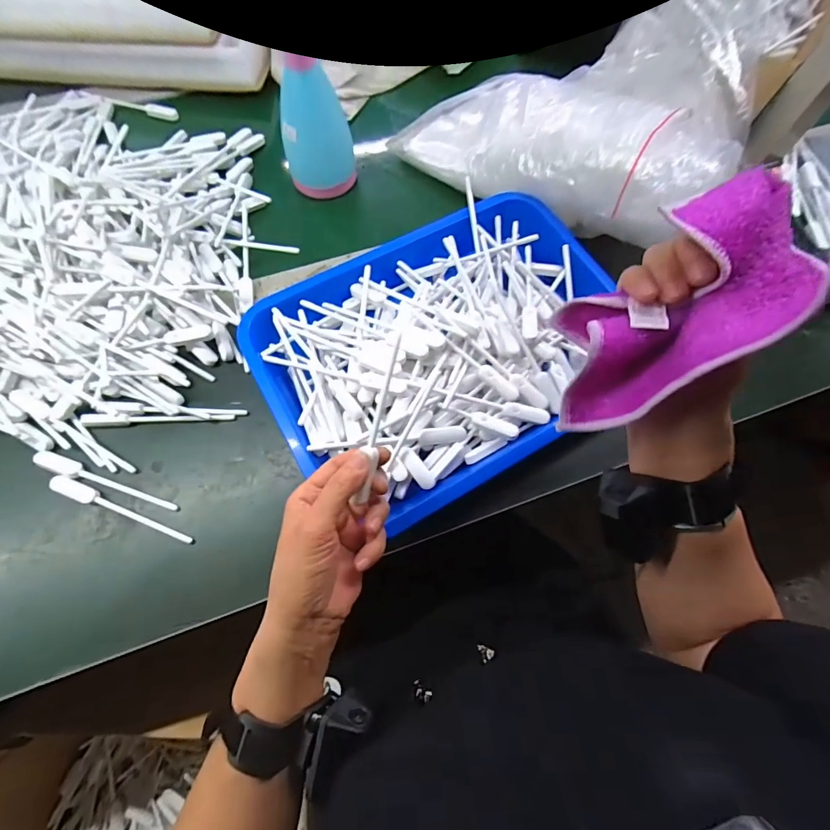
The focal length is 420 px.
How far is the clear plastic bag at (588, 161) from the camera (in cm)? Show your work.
Endpoints: (413, 121), (707, 190)
Actual size ≈ 34.4 cm
Size in pixels = √((707 - 413)² + (190 - 121)²) = 302 px
Depth = focal length · actual size / size in pixels = 420 · 34.4 / 302 = 47.8 cm
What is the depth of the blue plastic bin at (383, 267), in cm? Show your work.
Endpoints: (284, 438), (608, 276)
Actual size ≈ 37.6 cm
Size in pixels = √((608 - 284)² + (438 - 276)²) = 362 px
Depth = focal length · actual size / size in pixels = 420 · 37.6 / 362 = 43.6 cm
